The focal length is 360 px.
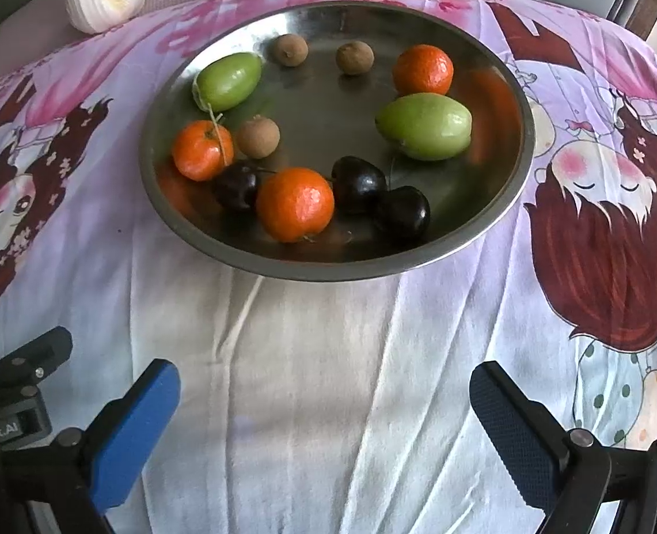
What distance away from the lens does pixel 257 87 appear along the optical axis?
23.4cm

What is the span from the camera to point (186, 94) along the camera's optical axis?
0.216 metres

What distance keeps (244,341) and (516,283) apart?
142 millimetres

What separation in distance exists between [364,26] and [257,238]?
198mm

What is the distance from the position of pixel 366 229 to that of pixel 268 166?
0.073 m

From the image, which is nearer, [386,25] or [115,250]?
[115,250]

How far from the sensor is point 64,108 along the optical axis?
0.853 ft

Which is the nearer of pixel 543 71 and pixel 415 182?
pixel 415 182

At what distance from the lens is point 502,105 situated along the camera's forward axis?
0.186 m

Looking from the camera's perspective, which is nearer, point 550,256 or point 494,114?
point 550,256

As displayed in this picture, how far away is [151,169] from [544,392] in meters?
0.241

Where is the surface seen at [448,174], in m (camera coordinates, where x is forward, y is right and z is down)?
(0.193, 0.070, -0.053)

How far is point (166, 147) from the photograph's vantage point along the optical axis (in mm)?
195

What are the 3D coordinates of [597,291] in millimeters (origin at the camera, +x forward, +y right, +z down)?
(161, 156, 15)

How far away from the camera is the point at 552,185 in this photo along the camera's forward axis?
0.185 m

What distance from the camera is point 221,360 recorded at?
16.3 cm

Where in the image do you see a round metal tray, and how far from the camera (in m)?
[509, 200], 0.148 m

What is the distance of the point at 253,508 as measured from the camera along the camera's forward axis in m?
0.136
